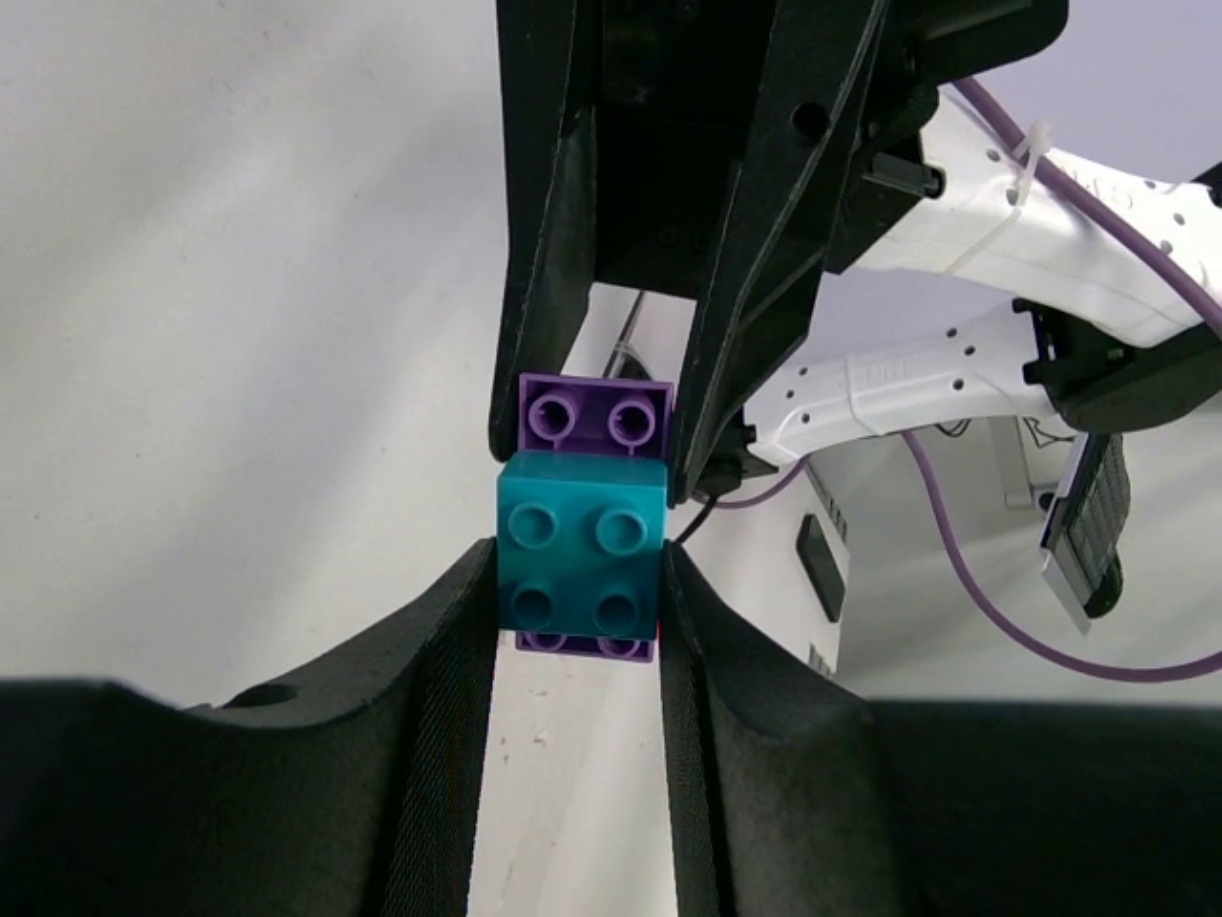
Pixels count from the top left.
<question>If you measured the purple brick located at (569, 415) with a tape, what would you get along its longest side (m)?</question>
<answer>0.030</answer>
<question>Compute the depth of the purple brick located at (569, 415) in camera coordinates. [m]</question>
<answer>0.151</answer>
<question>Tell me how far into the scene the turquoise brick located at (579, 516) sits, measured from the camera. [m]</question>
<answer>0.136</answer>
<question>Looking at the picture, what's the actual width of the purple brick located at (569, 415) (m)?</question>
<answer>0.015</answer>
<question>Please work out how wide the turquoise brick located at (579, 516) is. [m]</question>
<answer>0.029</answer>
